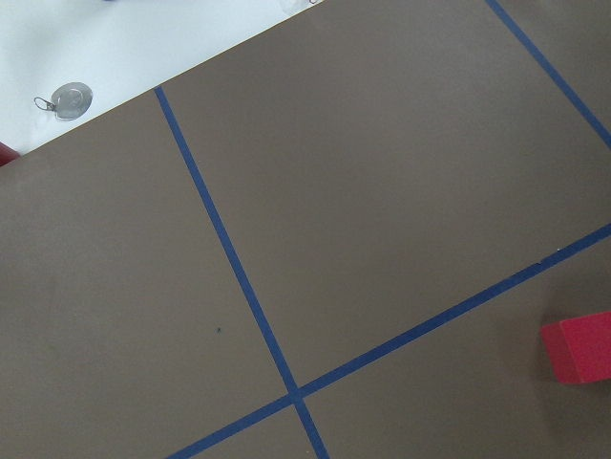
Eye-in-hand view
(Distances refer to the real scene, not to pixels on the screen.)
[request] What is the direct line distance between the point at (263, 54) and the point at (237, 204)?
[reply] Roughly 19.4 centimetres
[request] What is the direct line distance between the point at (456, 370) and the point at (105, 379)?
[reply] Roughly 34.9 centimetres
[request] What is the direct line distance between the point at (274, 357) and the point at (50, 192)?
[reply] Roughly 33.3 centimetres
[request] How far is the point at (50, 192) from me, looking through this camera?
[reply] Roughly 52.6 centimetres
